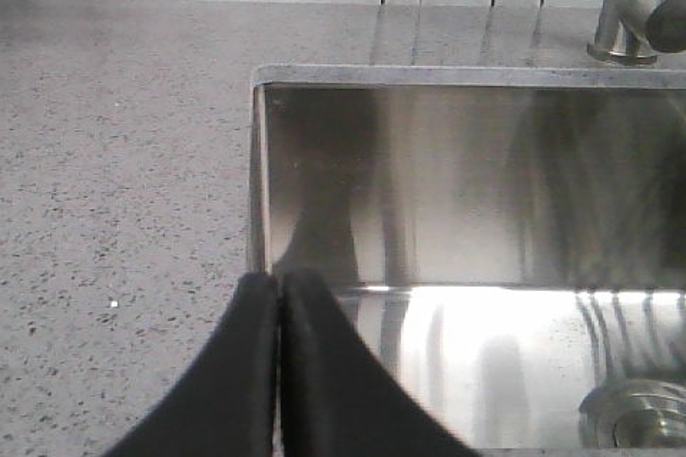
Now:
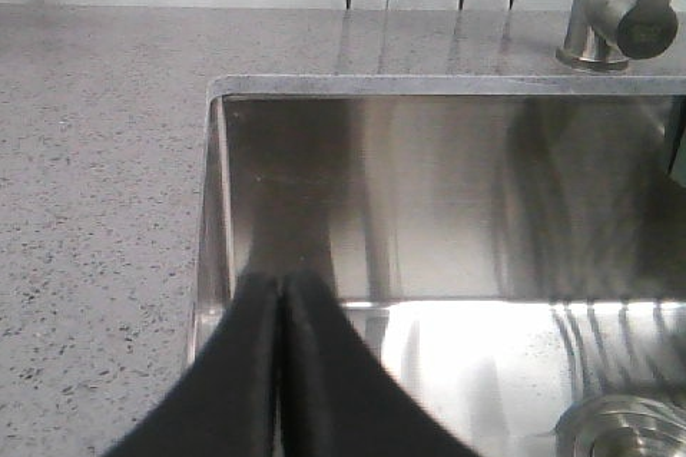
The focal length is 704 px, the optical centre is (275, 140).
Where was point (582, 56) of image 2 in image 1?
[612, 50]
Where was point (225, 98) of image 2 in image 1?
[266, 86]
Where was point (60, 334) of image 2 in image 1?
[131, 286]
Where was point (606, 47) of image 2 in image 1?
[636, 42]
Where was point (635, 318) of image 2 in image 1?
[659, 307]
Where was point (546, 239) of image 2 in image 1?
[573, 229]
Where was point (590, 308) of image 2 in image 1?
[615, 297]
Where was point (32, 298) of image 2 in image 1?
[102, 255]
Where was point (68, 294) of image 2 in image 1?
[134, 252]
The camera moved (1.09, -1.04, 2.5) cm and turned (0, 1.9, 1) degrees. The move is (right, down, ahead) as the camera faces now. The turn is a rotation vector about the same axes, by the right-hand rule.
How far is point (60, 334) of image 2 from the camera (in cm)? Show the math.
In image 1: (131, 286)
Lens distortion: small
Corrected for the turn = (131, 286) rotated by (0, -1.9, -1) degrees = (109, 290)
Disparity in x = 109 - 60 = 49 px
Pixels from centre = 109 - 275 = -166 px
Depth = (focal length · move right - pixels from centre · move ahead) / disparity = (704 · 1.09 - (-166) · 2.5) / 49 = (767.36 - (-415)) / 49 = 1182.36 / 49 = 24.1 cm
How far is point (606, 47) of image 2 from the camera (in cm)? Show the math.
In image 1: (636, 42)
Lens distortion: small
Corrected for the turn = (636, 42) rotated by (0, -1.9, -1) degrees = (605, 38)
Disparity in y = 38 - 47 = -9 px, too small to triangulate
Depth ≈ 50.5 cm
